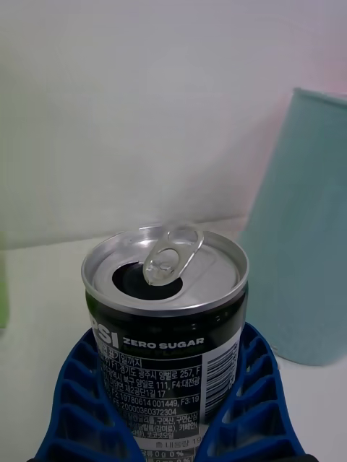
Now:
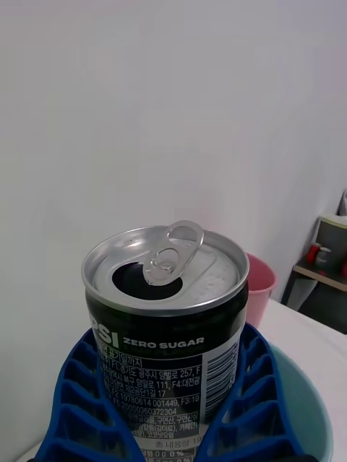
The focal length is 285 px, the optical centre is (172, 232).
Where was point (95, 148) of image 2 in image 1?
out of view
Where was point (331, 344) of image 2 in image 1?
out of view
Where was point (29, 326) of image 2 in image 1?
[186, 90]
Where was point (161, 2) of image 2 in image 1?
out of view
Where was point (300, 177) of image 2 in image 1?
out of view
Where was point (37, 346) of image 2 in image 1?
[187, 118]
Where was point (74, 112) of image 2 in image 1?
out of view
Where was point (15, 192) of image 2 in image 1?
out of view
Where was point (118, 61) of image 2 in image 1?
out of view
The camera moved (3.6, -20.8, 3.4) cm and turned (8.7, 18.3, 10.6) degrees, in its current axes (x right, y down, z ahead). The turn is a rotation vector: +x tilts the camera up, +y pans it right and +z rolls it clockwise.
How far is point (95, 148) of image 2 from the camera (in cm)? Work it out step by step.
Match in image 1: out of view, so can't triangulate
Estimated depth ≈ 29.2 cm
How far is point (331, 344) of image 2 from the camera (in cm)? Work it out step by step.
Match in image 1: out of view, so can't triangulate
Estimated depth ≈ 67.4 cm
